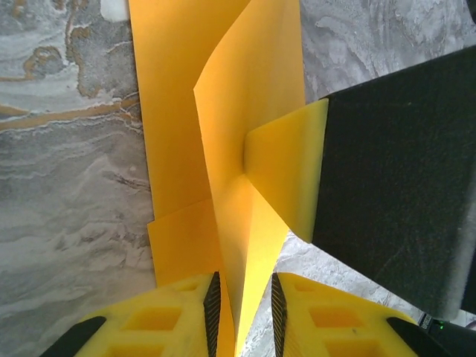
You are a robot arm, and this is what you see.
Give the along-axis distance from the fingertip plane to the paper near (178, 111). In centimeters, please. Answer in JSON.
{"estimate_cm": 3.2}
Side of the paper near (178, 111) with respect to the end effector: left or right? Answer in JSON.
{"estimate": "left"}
